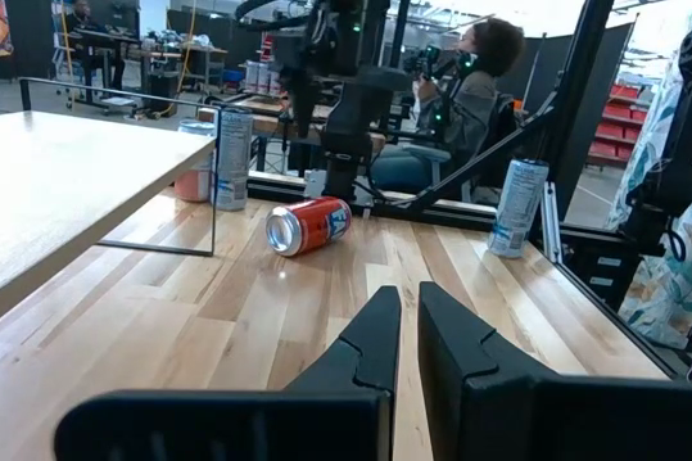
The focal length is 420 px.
**Check whether the width of the silver canned beverage seen at x=235, y=116 is under 0.03 m. (yes/no)**
no

**Which is nearest the camera out of the white can seen at x=263, y=81 and the silver canned beverage seen at x=235, y=116?**
the silver canned beverage

